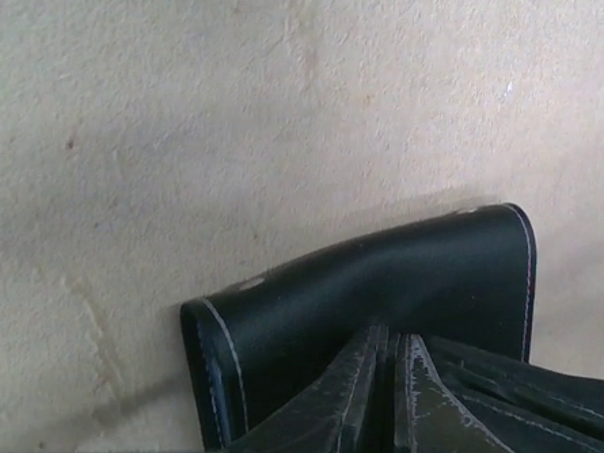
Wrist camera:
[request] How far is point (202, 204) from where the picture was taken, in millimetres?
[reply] 140
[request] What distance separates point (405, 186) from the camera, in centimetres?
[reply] 17
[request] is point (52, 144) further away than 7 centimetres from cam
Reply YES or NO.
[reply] YES
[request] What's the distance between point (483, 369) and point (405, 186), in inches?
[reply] 2
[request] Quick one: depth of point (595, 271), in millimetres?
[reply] 233
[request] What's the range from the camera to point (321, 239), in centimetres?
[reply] 16
